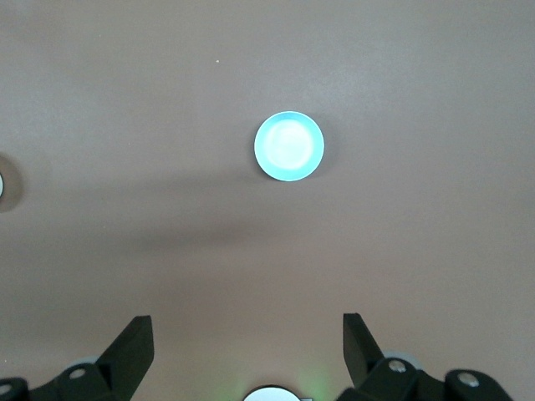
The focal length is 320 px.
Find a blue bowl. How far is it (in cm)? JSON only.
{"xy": [288, 146], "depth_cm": 59.5}
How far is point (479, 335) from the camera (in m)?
0.673
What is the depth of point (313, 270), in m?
0.650
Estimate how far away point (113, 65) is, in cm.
57.4
